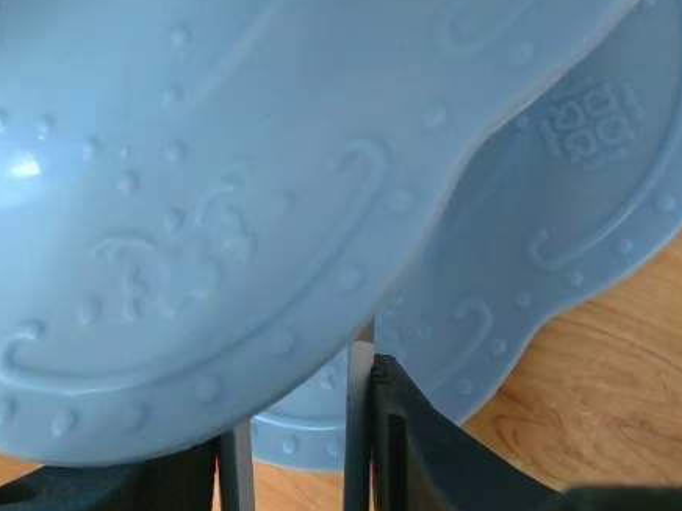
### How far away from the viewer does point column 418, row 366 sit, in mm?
171 millimetres

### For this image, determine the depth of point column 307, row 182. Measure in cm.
7.3 centimetres

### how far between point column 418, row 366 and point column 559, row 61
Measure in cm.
11.7 centimetres

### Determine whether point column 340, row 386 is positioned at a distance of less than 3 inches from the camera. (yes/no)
no

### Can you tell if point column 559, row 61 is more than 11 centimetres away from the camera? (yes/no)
no

